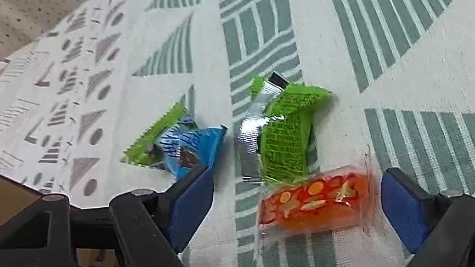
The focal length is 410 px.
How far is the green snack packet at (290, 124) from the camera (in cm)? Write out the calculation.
True size ≈ 4.9 cm
Opposite edges: (274, 181), (302, 84)
Size in the image = √((302 - 274)² + (181 - 84)²) = 101 px
Distance from the camera = focal length · true size / size in the image = 410 · 4.9 / 101 = 19.9 cm
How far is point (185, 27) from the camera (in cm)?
32.1
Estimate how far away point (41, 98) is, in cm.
43.5
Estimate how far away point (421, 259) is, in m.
0.066
